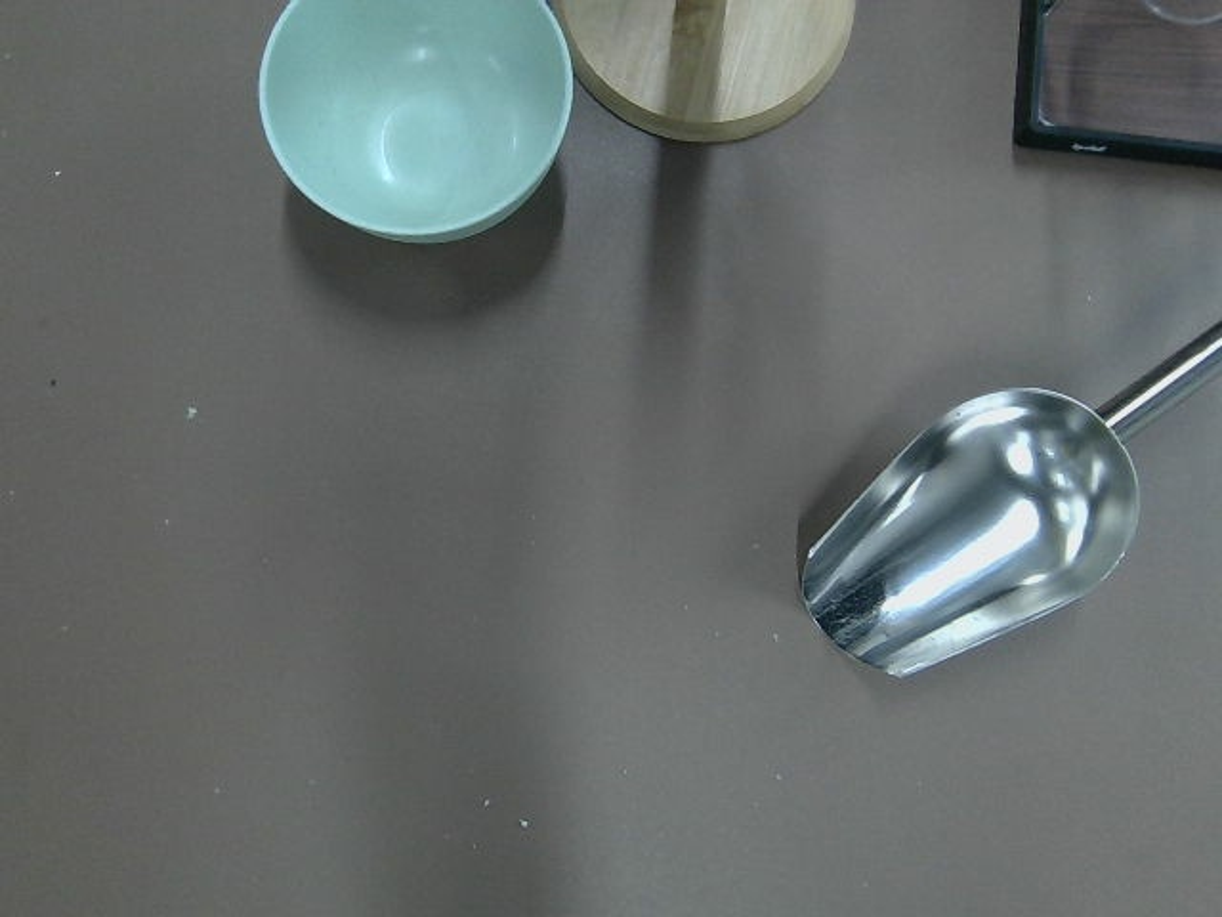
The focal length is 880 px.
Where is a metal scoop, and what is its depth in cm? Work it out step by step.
Pixel: (1003, 514)
Edge pixels: (983, 396), (1074, 598)
Size in pixels = √((1074 − 983)² + (598 − 396)²) = 222 px
Real size ≈ 9.6 cm
Depth = focal length × real size ÷ size in pixels = 880 × 9.6 ÷ 222 = 38.1 cm
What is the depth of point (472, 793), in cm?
40.4
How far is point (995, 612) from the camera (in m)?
0.39
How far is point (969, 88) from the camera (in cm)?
44.3
